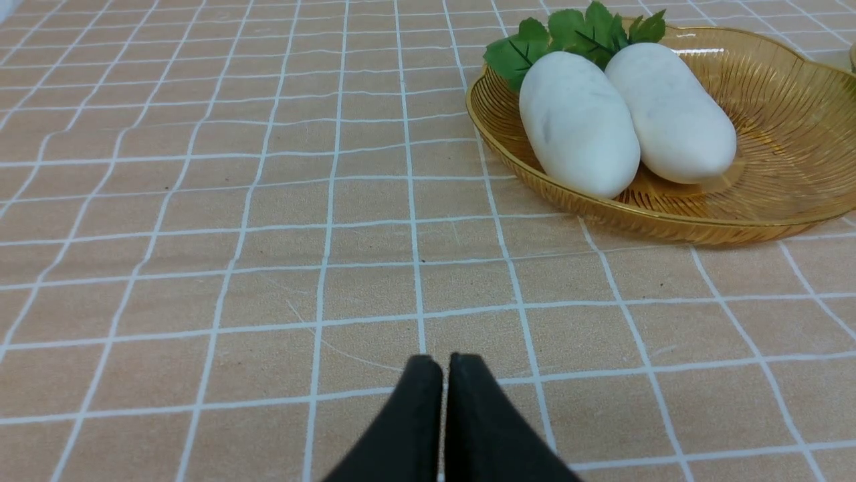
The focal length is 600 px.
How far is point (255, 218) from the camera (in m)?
0.338
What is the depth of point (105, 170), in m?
0.374
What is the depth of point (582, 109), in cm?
32.8
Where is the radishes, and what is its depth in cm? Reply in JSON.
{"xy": [578, 124], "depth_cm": 32.3}
